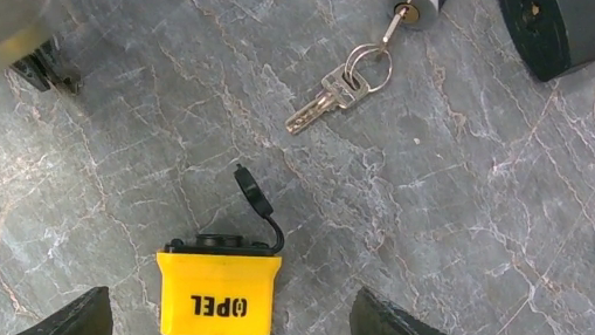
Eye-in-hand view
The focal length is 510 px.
If you swept your eyes down from the top edge of the picture, which of the black padlock seen at 581,8 or the yellow OPEL padlock seen at 216,291 would you come to first?
The black padlock
After rotating the image 360 degrees, does the key seen at 344,84 appear to the left of the black padlock seen at 581,8?
Yes
Moving from the key seen at 344,84 to the black padlock seen at 581,8, does the horizontal pixel coordinate increase?
Yes
